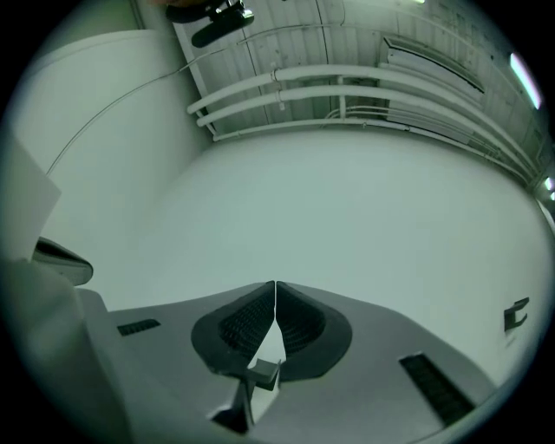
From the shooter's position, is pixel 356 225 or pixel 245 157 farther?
pixel 245 157

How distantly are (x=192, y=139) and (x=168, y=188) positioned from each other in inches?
26.56

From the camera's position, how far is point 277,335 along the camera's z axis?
0.26 m

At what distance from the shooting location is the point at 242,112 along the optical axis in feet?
4.33

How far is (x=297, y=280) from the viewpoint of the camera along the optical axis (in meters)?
0.36

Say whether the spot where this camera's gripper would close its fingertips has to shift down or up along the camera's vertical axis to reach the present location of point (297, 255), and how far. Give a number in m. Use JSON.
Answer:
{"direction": "down", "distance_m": 0.061}

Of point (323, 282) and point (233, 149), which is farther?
point (233, 149)

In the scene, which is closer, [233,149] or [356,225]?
[356,225]

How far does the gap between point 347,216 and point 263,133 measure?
51.04 inches

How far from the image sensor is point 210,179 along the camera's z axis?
858mm

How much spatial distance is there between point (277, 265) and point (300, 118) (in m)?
1.61

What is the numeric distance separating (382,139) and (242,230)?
48.43 inches

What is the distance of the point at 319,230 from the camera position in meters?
0.45

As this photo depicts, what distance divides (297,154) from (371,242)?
0.69m

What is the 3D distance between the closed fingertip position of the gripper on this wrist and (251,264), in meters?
0.34

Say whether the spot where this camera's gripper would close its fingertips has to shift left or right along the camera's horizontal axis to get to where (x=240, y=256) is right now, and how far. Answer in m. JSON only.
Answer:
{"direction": "left", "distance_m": 0.124}

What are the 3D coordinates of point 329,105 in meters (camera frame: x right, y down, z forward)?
(0.555, -1.235, 1.088)

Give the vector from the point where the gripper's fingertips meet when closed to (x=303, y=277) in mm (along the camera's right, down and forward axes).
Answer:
(82, 118, 258)

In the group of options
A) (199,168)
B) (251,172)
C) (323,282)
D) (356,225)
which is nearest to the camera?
(323,282)

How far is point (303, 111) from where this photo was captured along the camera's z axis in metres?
1.21

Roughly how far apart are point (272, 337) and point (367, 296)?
274 mm

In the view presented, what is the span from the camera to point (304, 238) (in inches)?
17.40

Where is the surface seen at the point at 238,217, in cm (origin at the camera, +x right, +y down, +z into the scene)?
(-17.2, -1.3, 57.0)

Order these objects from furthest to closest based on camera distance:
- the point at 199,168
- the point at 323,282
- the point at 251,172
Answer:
the point at 199,168 > the point at 251,172 > the point at 323,282

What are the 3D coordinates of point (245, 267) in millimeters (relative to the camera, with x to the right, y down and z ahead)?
(-106, 159, 418)

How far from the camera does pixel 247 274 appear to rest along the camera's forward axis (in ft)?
1.32

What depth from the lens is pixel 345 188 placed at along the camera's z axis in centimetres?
54.5
